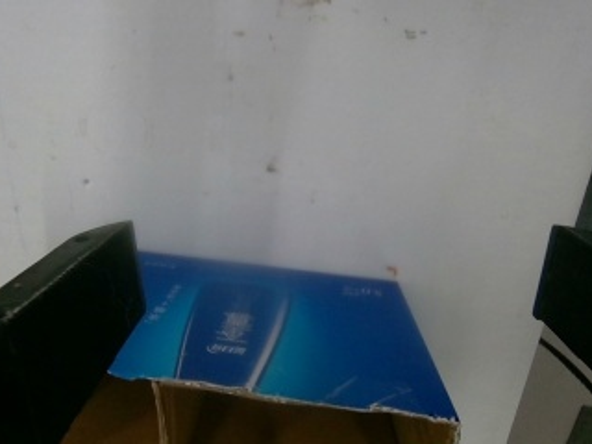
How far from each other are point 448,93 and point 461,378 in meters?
0.260

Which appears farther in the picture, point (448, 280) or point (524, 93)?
point (448, 280)

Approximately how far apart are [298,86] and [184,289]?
6.87 inches

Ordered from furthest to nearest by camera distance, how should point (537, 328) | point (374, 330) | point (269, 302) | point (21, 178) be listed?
point (537, 328) → point (21, 178) → point (269, 302) → point (374, 330)

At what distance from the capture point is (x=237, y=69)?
30.4 cm

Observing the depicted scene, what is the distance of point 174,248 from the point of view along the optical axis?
34.9cm

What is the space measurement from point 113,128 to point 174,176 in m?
0.060

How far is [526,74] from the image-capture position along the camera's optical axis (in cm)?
29.8

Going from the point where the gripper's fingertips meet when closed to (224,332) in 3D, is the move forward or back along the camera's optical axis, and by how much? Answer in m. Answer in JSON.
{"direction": "forward", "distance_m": 0.131}

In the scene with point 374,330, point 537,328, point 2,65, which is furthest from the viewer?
point 537,328

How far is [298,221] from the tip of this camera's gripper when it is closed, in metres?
0.224

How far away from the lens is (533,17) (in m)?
0.287

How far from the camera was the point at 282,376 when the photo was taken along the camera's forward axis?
0.211 meters

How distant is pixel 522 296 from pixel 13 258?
453 mm

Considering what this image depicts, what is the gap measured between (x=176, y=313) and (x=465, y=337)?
0.849 feet

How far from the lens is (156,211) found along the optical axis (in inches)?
13.36

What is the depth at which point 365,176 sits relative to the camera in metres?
0.325

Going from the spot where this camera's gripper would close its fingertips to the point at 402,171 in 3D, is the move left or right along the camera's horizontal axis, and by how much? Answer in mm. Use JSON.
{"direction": "right", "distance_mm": 75}

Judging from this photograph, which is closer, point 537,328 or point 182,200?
point 182,200

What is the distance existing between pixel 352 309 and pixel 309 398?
99mm

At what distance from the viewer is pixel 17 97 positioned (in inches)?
12.43

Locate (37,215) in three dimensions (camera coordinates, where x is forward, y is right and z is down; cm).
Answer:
(34.4, -22.2, -0.6)

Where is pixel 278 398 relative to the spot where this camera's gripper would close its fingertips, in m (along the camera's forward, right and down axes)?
(0.083, -0.019, 0.079)

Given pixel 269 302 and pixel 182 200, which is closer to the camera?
pixel 269 302

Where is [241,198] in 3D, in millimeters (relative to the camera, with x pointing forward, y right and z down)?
(333, -45, -19)

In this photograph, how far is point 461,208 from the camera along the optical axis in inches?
12.97

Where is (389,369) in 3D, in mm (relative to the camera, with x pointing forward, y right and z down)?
(228, 53, 84)
